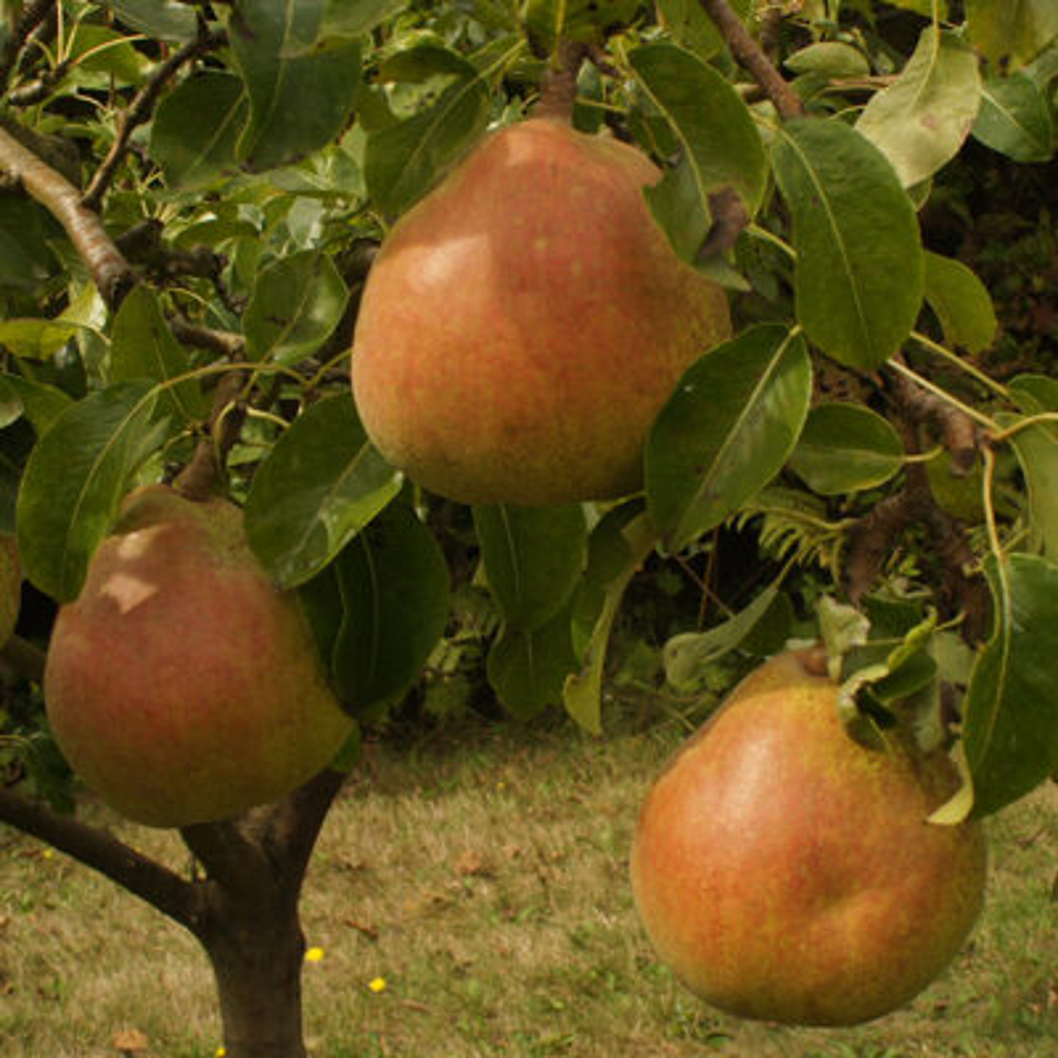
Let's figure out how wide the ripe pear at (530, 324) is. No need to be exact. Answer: 0.09 m
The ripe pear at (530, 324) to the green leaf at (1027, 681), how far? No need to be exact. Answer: 0.14 m
